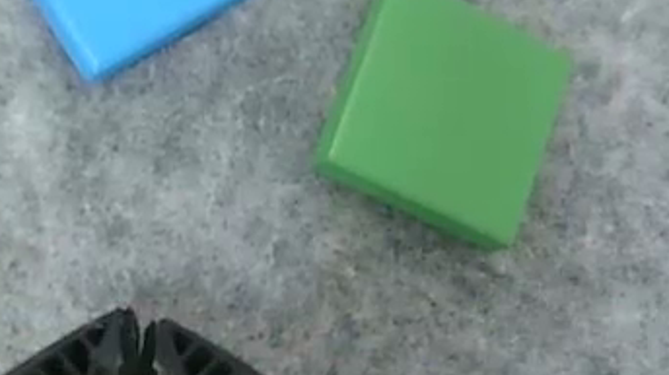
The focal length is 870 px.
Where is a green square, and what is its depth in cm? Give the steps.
Pixel: (446, 107)
Edges: (346, 70), (543, 149)
Span in pixels = √((543 - 346)² + (149 - 70)²) = 212 px
True span ≈ 3.6 cm
Depth = focal length · true span / span in pixels = 870 · 3.6 / 212 = 14.8 cm
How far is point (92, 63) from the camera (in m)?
0.134
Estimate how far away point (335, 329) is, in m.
0.145
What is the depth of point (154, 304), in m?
0.140
